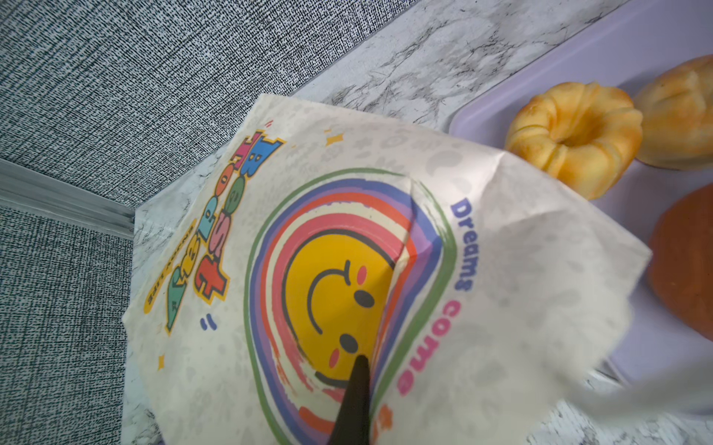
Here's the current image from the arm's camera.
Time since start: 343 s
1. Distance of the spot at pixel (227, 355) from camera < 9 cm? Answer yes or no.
No.
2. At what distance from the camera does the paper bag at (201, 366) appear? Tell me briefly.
About 12 cm from the camera.
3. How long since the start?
343 seconds
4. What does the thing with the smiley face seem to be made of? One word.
Paper
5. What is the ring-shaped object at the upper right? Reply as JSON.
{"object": "ring-shaped bread or pastry"}
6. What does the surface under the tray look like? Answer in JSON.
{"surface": "white and grey marble pattern"}
